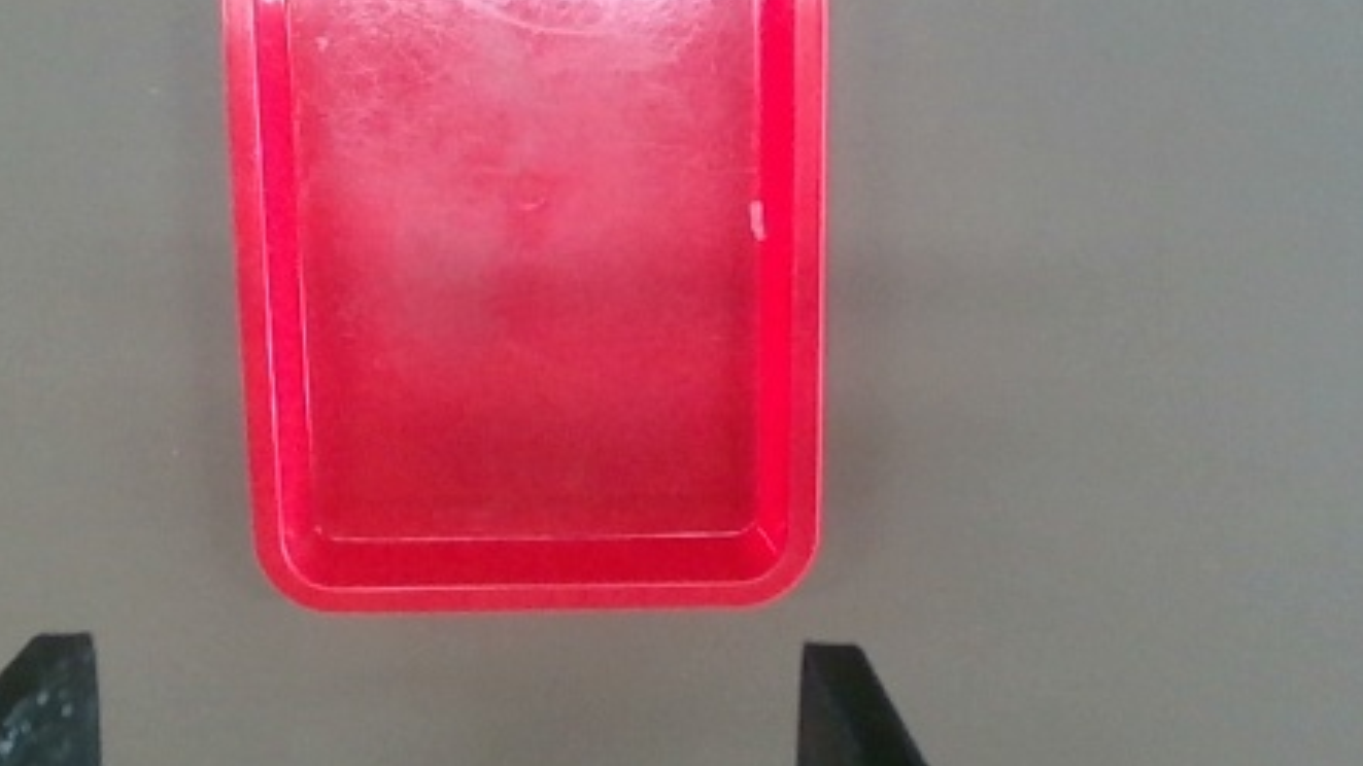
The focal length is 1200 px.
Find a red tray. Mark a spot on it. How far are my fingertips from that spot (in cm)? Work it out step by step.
Where the fingertips would meet: at (460, 668), depth ≈ 16.4 cm
Red tray: at (526, 248), depth ≈ 57.1 cm
Ahead = object depth − fingertip depth = 57.1 − 16.4 = 40.7 cm
Right of the fingertips ≈ 0.5 cm
Down from the fingertips ≈ -5.3 cm
Distance = √(ahead² + right² + down²) = √(40.7² + 0.5² + (-5.3)²) = 41.0 cm
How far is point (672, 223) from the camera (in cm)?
56.9
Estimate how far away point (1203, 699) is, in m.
0.599
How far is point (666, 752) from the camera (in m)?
0.608
